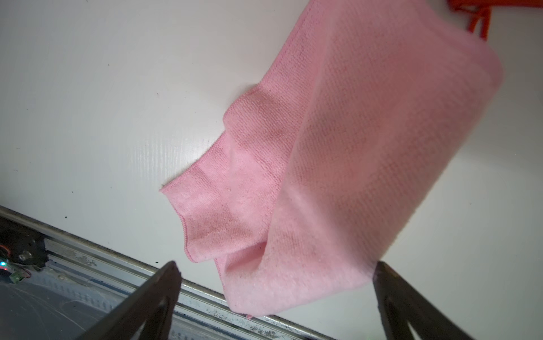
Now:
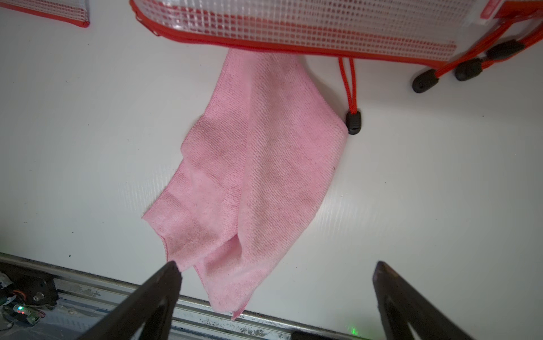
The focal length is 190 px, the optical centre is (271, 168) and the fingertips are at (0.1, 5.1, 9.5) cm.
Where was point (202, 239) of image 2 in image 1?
[232, 232]
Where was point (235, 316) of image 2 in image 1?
[250, 317]
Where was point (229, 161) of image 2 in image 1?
[288, 146]
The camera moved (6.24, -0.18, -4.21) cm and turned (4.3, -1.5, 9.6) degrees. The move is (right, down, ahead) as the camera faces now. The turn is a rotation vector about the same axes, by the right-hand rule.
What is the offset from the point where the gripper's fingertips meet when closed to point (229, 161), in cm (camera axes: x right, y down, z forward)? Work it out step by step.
Match in image 1: (288, 146)
Lens distortion: small
Without the rotation = (288, 146) rotated by (-4.3, 1.5, -9.6) degrees = (290, 157)
Disparity in x = 290 - 229 = 61 px
Pixels from centre = 290 - 271 = 19 px
Depth = (focal length × move right - pixels from centre × move ahead) / disparity = (190 × 6.24 - 19 × (-4.21)) / 61 = (1185.6 - (-79.99)) / 61 = 1265.59 / 61 = 20.7 cm
Right of the camera = (x - centre x) × depth / focal length = (229 - 271) × 20.7 / 190 = -4.6 cm
Down from the camera = (y - centre y) × depth / focal length = (161 - 168) × 20.7 / 190 = -0.8 cm
From the fingertips = (right, down, depth) - fingertips = (-4.6, -0.8, 20.7) - (0.1, 5.1, 9.5) = (-4.7, -5.9, 11.2) cm
Between the fingers? no
